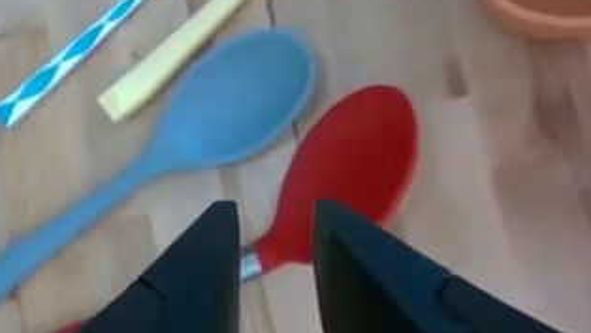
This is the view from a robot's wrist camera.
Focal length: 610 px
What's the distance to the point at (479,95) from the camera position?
12.1 inches
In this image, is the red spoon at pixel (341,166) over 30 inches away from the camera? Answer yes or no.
No
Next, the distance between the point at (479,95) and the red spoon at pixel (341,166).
3.1 inches
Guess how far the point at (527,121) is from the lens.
11.9 inches
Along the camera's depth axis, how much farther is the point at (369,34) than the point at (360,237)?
8.8 inches
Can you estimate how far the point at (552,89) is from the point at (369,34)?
3.5 inches
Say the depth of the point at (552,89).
11.8 inches
